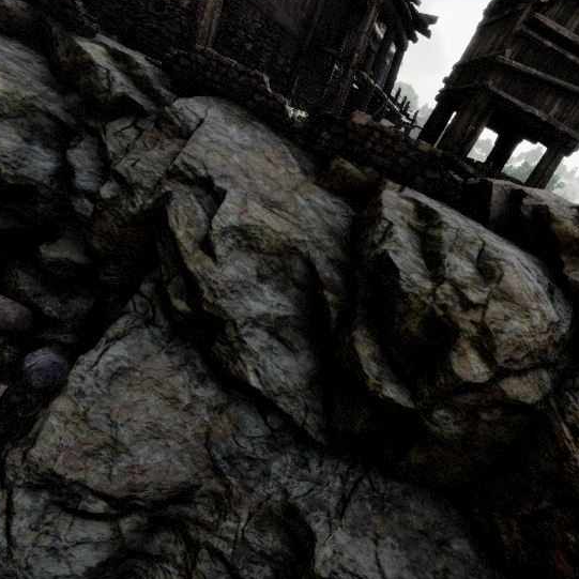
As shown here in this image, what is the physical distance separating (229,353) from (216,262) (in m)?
1.35

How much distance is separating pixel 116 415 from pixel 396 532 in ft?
12.4

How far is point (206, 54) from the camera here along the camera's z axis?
7240 millimetres

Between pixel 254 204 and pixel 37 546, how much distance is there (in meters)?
5.04

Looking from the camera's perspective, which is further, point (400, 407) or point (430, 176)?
point (430, 176)

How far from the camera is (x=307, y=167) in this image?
22.1 feet

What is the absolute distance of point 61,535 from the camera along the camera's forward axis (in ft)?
12.5

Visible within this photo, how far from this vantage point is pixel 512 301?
154 inches

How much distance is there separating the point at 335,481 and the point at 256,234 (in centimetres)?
370

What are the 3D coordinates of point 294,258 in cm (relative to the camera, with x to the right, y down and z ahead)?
(9, -50, 556)

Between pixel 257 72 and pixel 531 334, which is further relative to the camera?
pixel 257 72

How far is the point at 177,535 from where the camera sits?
417 centimetres

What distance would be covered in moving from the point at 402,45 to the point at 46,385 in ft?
58.5

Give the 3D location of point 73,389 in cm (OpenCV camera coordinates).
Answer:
(-275, 127, 443)

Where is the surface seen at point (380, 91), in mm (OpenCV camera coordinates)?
(4075, -8847, 15287)

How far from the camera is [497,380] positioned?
3702mm

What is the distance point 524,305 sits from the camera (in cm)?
392

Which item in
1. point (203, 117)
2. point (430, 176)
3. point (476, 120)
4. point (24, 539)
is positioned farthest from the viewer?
point (476, 120)

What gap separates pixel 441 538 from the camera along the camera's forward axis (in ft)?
14.1

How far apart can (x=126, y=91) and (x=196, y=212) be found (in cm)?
340

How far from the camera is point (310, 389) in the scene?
496cm

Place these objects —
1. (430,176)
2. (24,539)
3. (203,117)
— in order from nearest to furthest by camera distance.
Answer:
(24,539)
(430,176)
(203,117)

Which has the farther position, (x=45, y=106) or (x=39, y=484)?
(x=45, y=106)
